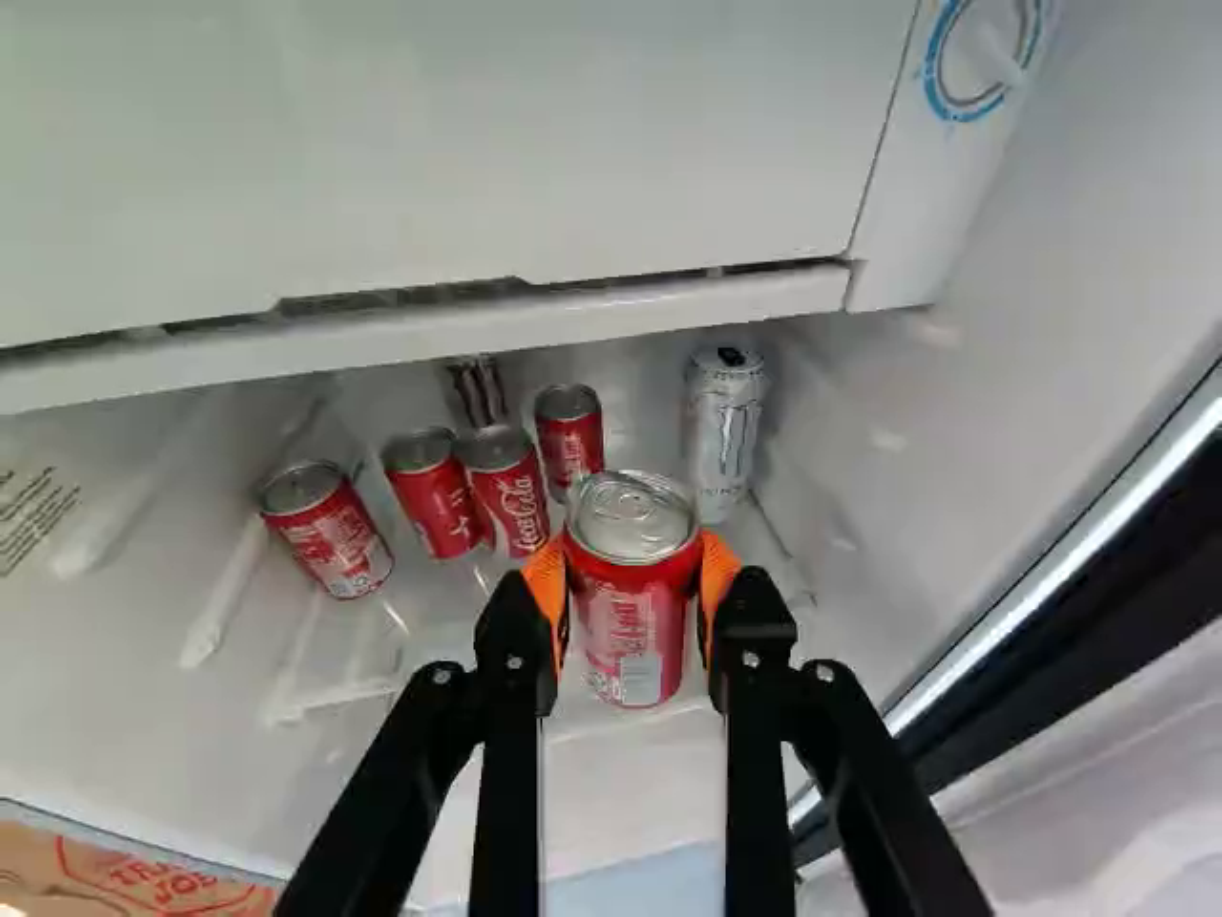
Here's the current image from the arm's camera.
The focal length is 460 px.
[request] Would you say the slim silver can is wider than 2 centimetres? (yes/no)
[reply] yes
[request] Tell me how far into the scene the silver lid sits, measured from the camera. Answer in centimetres.
[reply] ~17.5 centimetres
